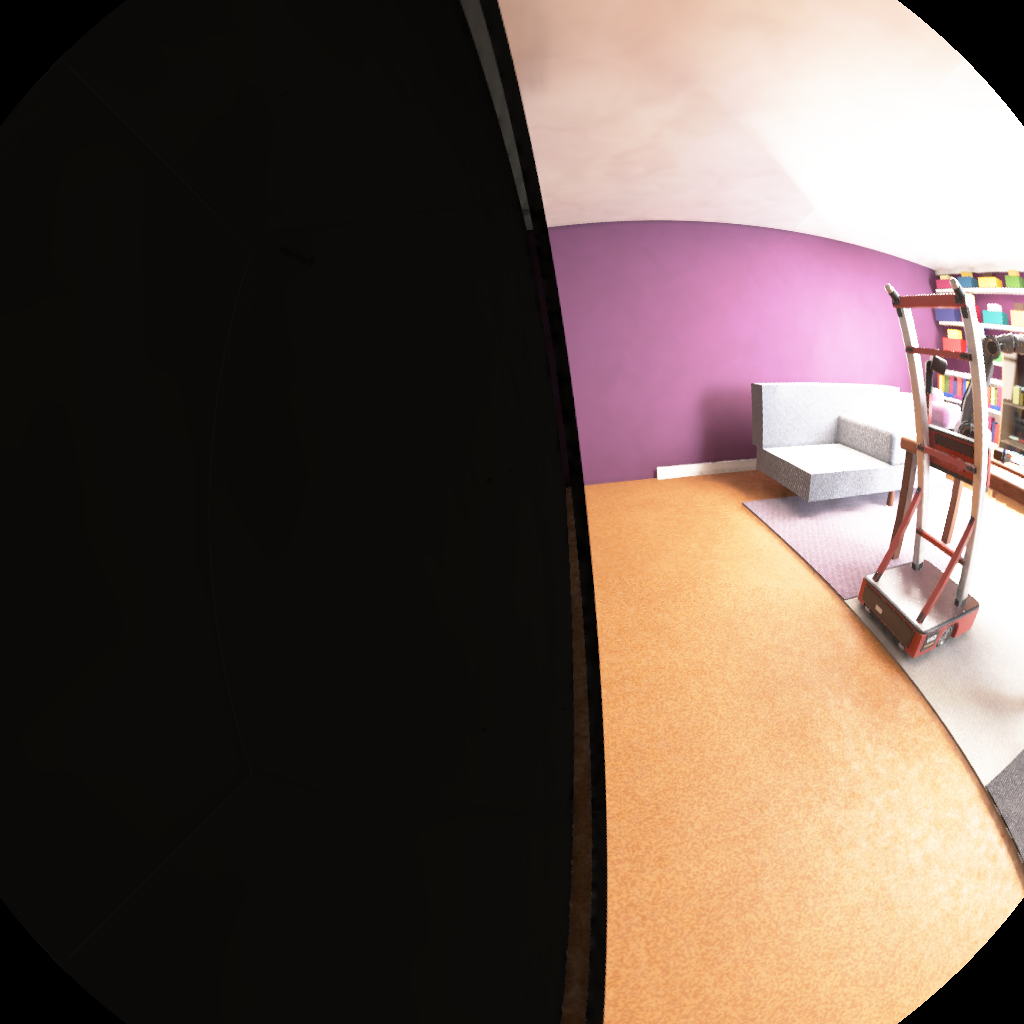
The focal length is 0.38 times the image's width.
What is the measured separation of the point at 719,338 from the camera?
3.239 m

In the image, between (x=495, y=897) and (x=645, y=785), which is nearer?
(x=495, y=897)

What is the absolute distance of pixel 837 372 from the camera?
310.7 cm

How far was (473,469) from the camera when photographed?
242mm

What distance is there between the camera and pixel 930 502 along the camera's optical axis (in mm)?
2049

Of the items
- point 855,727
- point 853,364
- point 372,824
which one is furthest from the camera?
point 853,364

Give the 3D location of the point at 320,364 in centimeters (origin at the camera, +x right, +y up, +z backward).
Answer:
(-5.0, 3.9, -8.8)

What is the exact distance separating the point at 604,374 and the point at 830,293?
9.793 ft

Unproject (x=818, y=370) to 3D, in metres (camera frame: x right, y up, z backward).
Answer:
(3.416, 1.577, -3.151)

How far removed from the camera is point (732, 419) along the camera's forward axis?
352.4 cm

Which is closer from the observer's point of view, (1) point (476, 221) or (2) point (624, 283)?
(1) point (476, 221)

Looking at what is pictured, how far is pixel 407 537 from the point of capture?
13.6 cm

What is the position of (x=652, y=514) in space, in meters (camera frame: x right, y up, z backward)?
(1.153, -0.021, -3.031)

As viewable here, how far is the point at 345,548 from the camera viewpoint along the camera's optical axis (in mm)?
95

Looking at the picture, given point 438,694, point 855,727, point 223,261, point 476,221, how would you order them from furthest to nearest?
point 855,727 → point 476,221 → point 438,694 → point 223,261

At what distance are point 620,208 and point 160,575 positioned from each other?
387.1cm

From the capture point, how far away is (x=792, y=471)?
8.170 feet

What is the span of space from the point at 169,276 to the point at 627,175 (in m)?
3.200

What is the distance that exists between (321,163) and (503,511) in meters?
0.283

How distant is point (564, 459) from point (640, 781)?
10.578 ft

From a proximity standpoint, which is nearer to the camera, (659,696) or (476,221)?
(476,221)

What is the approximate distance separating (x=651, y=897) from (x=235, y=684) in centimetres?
125.8

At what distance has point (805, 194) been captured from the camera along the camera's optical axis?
5.661ft
